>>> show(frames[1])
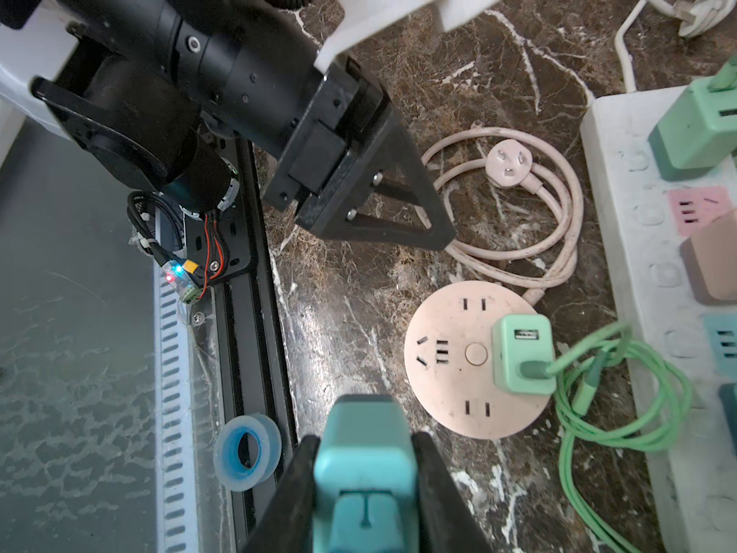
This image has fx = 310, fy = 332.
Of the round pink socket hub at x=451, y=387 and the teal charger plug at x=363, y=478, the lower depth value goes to the teal charger plug.
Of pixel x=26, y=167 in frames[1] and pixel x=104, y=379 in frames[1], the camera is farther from pixel x=26, y=167 in frames[1].
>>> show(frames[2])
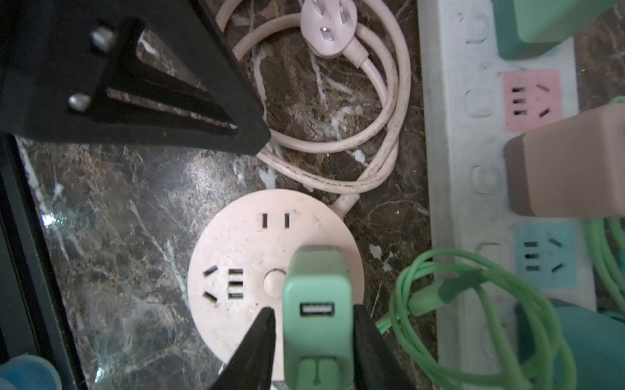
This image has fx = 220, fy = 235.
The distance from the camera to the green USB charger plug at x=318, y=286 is three inches.
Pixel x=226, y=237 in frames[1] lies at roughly twelve inches from the camera.
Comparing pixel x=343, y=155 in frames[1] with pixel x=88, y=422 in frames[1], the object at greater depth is pixel x=88, y=422 in frames[1].
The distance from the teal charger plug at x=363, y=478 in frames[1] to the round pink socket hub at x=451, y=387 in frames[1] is six inches.
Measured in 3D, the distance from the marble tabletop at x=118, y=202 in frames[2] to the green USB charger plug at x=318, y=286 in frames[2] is six inches.
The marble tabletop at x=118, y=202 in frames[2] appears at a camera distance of six inches.
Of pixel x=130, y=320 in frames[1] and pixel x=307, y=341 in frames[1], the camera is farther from pixel x=130, y=320 in frames[1].
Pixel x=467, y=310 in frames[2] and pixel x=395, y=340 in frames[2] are two inches apart.
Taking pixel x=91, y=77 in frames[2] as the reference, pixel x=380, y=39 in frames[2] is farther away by three inches.
